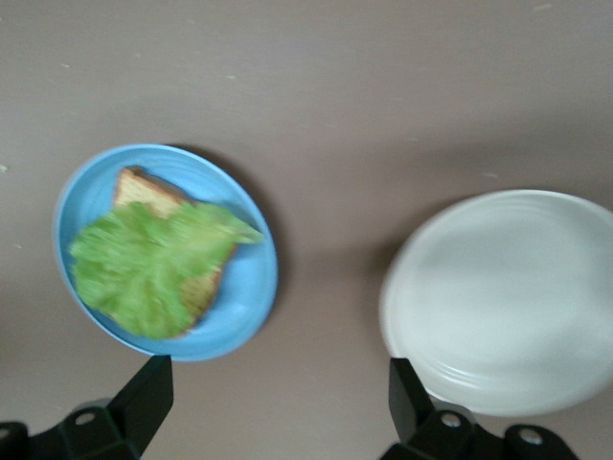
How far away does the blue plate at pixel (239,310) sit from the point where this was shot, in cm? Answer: Approx. 33.6 cm
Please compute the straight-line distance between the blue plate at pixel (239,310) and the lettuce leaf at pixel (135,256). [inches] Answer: Approx. 4.0 in
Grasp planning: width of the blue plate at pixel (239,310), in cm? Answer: Approx. 20.2 cm
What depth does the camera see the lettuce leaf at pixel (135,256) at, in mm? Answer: Approx. 299 mm
